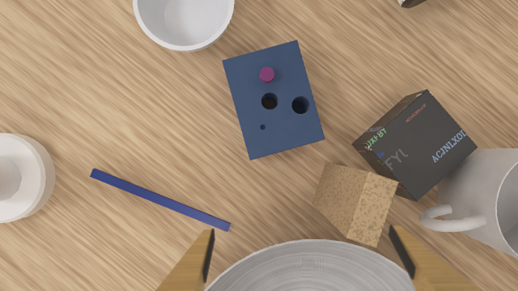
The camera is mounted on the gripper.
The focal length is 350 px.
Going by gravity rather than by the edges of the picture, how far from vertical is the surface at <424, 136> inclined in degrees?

90 deg

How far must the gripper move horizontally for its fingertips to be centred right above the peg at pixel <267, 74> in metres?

0.09 m

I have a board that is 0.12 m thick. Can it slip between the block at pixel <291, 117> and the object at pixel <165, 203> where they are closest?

no

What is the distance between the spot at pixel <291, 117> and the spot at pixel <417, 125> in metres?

0.12 m

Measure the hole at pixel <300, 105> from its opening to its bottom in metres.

0.03 m

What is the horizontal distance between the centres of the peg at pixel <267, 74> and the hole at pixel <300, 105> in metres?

0.04 m

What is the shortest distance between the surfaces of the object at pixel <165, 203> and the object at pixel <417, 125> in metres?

0.15 m

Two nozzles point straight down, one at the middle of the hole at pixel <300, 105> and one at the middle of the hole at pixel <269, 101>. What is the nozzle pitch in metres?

0.03 m

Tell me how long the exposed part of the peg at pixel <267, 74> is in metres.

0.01 m

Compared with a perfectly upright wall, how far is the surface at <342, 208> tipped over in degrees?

0 deg

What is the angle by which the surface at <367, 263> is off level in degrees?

47 deg

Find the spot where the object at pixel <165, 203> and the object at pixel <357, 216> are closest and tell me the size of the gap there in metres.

0.09 m

